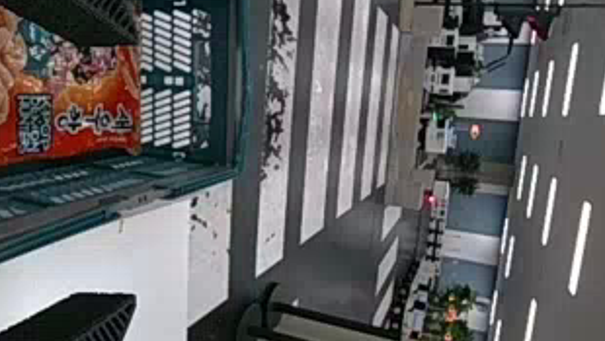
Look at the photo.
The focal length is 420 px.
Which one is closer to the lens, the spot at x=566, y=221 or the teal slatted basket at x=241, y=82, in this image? the teal slatted basket at x=241, y=82
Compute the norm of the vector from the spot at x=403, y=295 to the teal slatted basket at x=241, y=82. 9.65 metres
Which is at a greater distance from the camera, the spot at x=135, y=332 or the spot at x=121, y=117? the spot at x=135, y=332
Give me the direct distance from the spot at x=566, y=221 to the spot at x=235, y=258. 6.04 metres
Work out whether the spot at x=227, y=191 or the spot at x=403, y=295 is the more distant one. the spot at x=403, y=295
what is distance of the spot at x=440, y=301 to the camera 10.17 metres
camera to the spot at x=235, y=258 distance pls 2.38 metres
